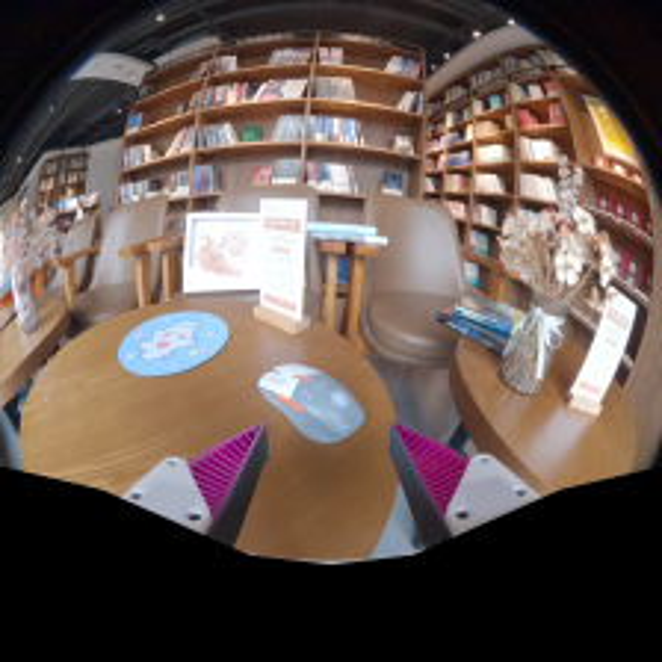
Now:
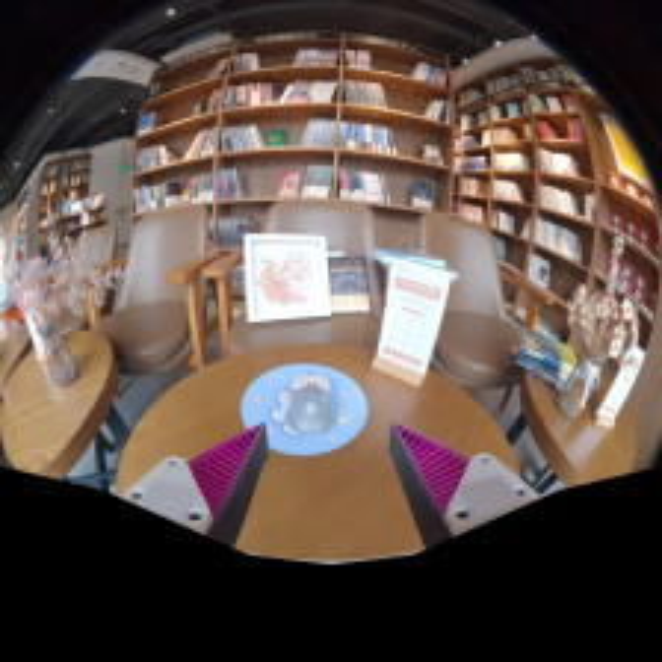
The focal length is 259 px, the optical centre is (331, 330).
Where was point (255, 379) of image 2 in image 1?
[143, 323]
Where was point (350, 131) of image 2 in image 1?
[319, 125]
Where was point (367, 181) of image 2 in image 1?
[335, 172]
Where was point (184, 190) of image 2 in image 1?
[164, 186]
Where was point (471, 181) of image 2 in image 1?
[454, 177]
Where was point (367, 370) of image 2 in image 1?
[246, 318]
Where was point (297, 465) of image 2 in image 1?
[134, 382]
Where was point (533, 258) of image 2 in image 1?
hidden
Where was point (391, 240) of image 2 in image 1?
hidden
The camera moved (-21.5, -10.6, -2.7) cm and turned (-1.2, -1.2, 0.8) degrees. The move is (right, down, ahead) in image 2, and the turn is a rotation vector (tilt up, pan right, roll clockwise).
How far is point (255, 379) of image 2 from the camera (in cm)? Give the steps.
Same point in image 1: (143, 323)
Lens distortion: too large to triangulate
Estimated depth ≈ 44.0 cm
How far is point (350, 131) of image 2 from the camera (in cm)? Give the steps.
Same point in image 1: (319, 125)
Lens distortion: too large to triangulate
Estimated depth ≈ 139.1 cm
